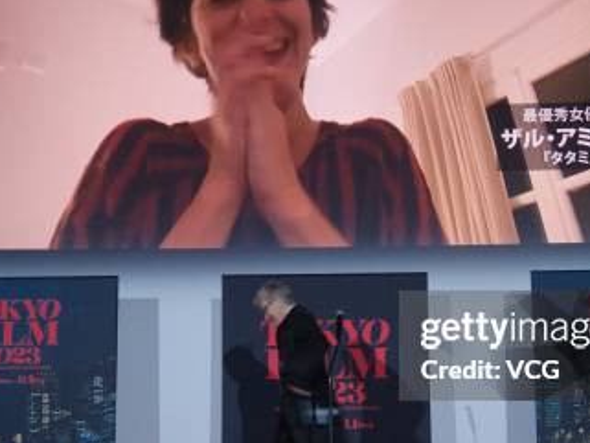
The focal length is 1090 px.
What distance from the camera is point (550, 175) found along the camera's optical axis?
760 cm

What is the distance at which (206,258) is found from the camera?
303 inches

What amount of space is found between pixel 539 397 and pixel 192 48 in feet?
11.2

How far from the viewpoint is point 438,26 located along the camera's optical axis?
771 centimetres

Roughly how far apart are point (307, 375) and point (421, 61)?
2.55 meters

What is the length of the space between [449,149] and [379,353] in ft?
5.03

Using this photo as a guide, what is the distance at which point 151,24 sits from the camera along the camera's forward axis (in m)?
7.79

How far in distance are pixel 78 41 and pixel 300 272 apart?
7.48 ft

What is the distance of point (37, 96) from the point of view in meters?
7.69

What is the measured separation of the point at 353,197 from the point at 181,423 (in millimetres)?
1992

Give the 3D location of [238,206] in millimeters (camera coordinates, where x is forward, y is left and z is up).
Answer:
(7665, 401, 104)

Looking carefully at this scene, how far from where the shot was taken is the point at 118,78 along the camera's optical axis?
304 inches

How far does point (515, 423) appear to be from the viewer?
7599 millimetres

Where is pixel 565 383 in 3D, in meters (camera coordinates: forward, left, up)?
(7.29, -1.81, -1.08)

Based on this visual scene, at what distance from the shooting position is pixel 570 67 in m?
7.65

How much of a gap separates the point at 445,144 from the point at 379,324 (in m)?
1.37

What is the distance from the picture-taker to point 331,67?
7705 mm

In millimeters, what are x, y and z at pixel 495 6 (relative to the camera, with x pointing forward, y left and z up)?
(7706, -1419, 1523)
